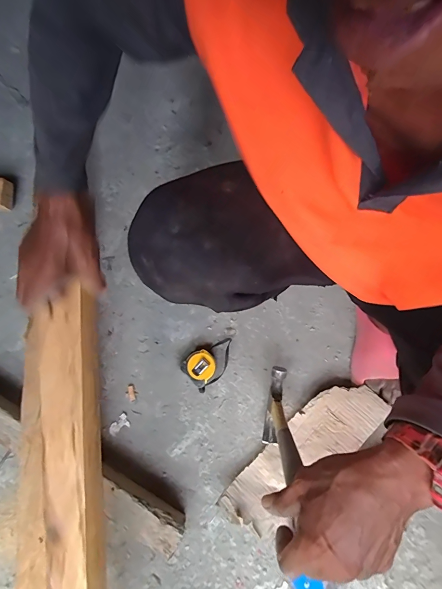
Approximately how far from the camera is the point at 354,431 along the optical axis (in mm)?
589

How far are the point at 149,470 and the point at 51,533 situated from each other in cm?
19.4

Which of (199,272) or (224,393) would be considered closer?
(199,272)

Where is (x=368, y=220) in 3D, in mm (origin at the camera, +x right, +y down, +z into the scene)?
(133, -67, 298)

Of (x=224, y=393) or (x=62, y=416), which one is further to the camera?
(x=224, y=393)

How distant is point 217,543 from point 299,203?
574 mm

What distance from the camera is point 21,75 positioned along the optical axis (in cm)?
89.8

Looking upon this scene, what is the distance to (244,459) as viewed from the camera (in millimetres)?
599

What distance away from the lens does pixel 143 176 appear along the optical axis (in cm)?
77.0

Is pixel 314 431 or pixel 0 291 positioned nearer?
pixel 314 431

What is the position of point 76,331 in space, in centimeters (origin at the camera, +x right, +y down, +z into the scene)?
(-18.0, 4.7, 41.1)

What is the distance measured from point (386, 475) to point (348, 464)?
0.029 meters

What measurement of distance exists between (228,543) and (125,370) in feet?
1.156

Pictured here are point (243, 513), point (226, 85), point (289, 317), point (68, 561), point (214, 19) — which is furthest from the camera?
point (289, 317)

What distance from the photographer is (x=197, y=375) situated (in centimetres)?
61.2

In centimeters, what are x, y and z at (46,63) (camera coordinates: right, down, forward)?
(-17.1, -22.7, 32.2)

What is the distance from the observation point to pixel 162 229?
284mm

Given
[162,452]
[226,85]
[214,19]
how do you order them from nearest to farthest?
1. [214,19]
2. [226,85]
3. [162,452]

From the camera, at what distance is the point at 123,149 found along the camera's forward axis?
0.755 meters

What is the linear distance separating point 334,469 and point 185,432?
379 millimetres

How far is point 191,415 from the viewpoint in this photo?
62.1 cm

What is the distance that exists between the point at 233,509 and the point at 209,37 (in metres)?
0.625

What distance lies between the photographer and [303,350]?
0.659 metres
